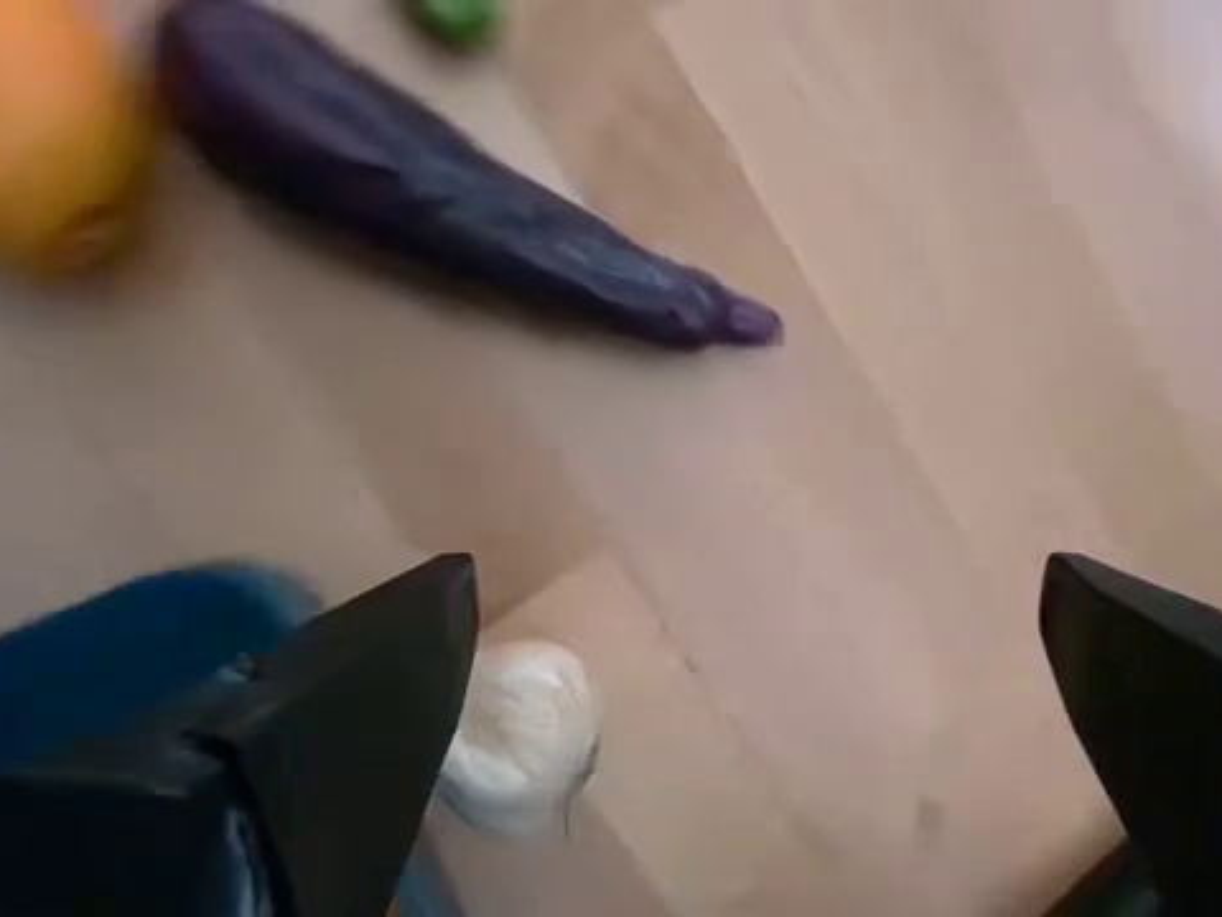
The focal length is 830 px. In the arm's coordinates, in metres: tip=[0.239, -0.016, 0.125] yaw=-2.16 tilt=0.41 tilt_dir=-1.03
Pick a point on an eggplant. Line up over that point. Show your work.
Eggplant: at (309, 131)
Spot straight below the gripper: (628, 530)
Gap right in the image ≈ -0.079 m
Gap up in the image ≈ 0.094 m
Image right, in the arm's axes = (cos(yaw), sin(yaw)) = (cos(-2.16), sin(-2.16)) = (-0.556, -0.831)
Image up, in the arm's axes = (-sin(yaw), cos(yaw)) = (0.831, -0.556)
Move = gap right × image right + gap up × image up = -0.079 × (-0.556, -0.831) + 0.094 × (0.831, -0.556) = (0.122, 0.013) m
New position = tip + move = (0.239, -0.016) + (0.122, 0.013) = (0.361, -0.003) m
Length of the move = √(0.122² + 0.013²) = 0.123 m
Lined up before the move (within 0.02 m)? 0.123 ≥ 0.02, so no
